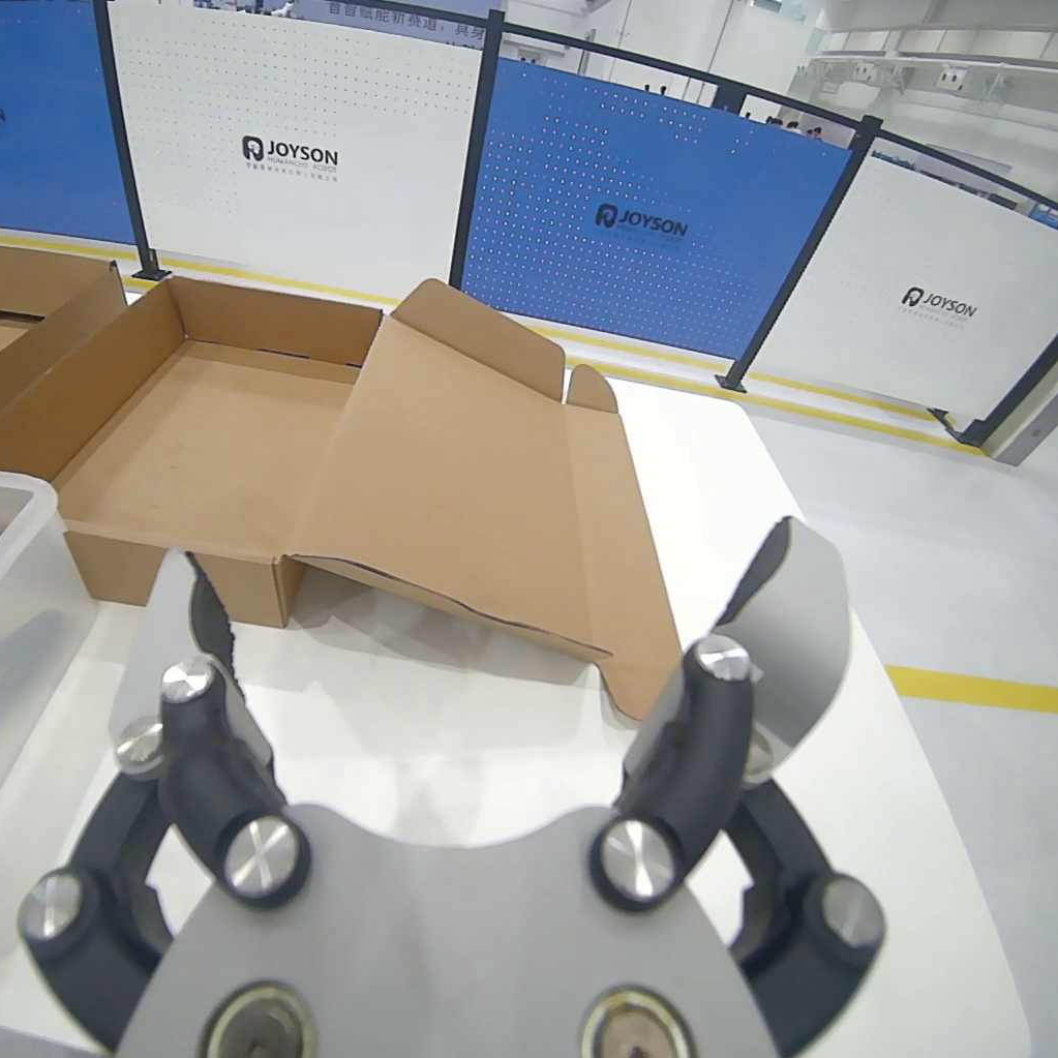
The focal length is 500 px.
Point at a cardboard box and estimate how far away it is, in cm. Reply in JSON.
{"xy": [223, 422], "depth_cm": 42.8}
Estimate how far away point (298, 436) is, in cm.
43.1
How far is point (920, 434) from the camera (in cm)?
229.6
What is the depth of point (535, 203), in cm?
203.6
